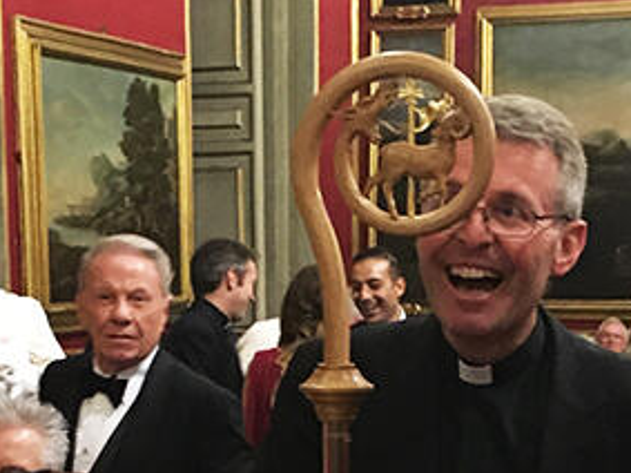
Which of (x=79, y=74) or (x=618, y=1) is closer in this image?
(x=79, y=74)

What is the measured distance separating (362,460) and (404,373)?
186 mm

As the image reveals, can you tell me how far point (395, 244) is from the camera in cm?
1044

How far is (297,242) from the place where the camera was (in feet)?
31.5

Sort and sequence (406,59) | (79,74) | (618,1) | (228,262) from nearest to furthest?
(406,59), (228,262), (79,74), (618,1)

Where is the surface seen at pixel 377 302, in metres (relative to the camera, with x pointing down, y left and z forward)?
(0.30, -0.29, 5.20)

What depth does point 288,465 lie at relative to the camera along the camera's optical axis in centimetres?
217

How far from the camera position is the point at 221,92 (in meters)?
9.73

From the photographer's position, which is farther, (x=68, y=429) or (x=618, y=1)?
(x=618, y=1)

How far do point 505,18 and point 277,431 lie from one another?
8214 mm

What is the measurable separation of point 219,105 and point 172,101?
239 cm

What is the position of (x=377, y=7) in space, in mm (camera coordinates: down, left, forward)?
(-2094, -571, 10220)

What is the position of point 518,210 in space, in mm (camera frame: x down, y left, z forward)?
(-46, -354, 1965)

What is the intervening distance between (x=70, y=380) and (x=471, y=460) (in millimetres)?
1899

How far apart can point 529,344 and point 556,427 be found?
6.7 inches

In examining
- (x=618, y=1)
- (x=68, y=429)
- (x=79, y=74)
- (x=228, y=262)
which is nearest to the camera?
(x=68, y=429)

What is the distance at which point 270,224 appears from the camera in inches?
381

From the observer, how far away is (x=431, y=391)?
7.25 feet

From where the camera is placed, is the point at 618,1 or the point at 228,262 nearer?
the point at 228,262

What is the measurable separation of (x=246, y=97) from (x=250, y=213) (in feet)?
3.29

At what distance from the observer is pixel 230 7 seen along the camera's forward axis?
9.77 m

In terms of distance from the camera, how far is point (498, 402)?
2.19 metres

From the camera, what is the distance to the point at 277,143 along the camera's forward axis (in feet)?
31.7
